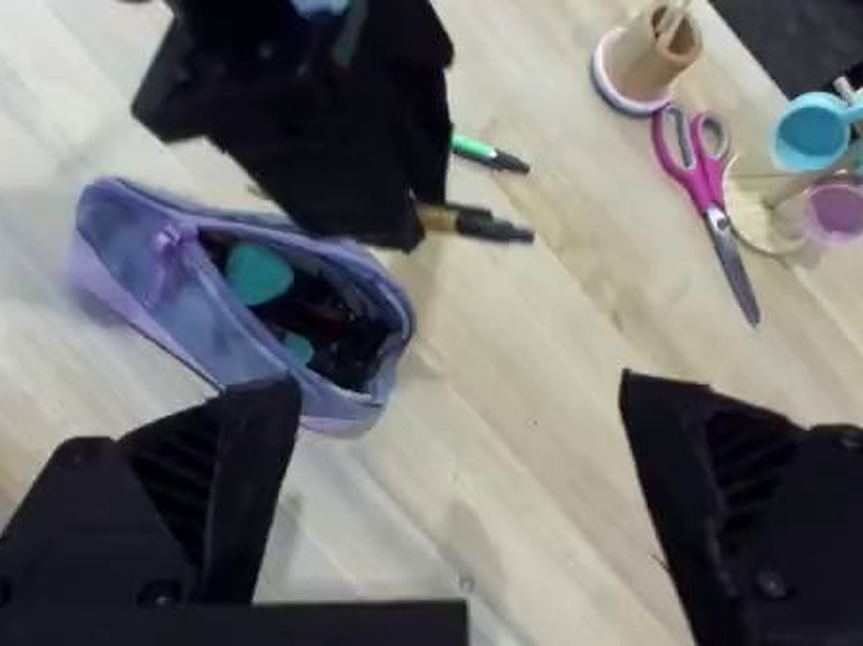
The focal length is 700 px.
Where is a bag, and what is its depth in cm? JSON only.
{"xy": [246, 318], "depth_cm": 38.5}
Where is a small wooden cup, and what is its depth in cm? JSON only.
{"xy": [644, 60], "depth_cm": 57.1}
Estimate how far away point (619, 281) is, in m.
0.581
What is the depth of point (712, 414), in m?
0.151
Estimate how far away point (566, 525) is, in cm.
52.3
